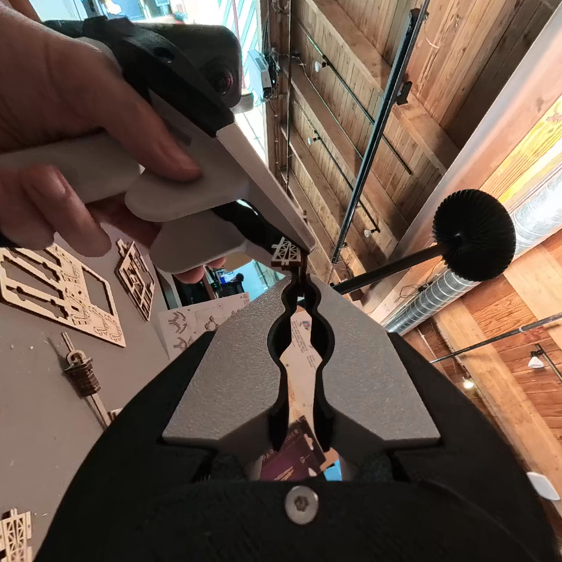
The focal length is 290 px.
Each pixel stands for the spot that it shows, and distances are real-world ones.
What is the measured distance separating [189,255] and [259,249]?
0.037 m

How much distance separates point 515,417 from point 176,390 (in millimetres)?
4014

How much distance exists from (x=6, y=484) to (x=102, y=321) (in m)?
0.190

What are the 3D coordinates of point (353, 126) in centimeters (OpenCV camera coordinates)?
(111.6, -228.5, 447.8)

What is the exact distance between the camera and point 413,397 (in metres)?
0.069

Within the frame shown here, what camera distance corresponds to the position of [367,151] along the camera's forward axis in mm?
3582

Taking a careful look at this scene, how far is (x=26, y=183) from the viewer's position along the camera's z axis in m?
0.127

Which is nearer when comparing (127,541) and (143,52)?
(127,541)

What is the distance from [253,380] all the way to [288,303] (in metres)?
0.043

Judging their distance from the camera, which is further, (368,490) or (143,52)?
(143,52)

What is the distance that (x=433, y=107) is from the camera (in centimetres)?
301.1

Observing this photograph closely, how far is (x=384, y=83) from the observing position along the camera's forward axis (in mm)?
3299

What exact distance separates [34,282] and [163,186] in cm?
18.9

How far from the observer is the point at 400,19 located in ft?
10.107

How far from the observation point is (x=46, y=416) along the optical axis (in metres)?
0.191

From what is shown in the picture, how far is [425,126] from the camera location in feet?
9.846

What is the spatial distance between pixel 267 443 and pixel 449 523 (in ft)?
0.136

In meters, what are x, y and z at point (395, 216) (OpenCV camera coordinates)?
(1.616, -0.881, 4.022)

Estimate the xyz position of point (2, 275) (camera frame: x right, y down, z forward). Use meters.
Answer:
(-0.183, -0.002, 0.208)

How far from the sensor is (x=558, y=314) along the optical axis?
1.912 meters
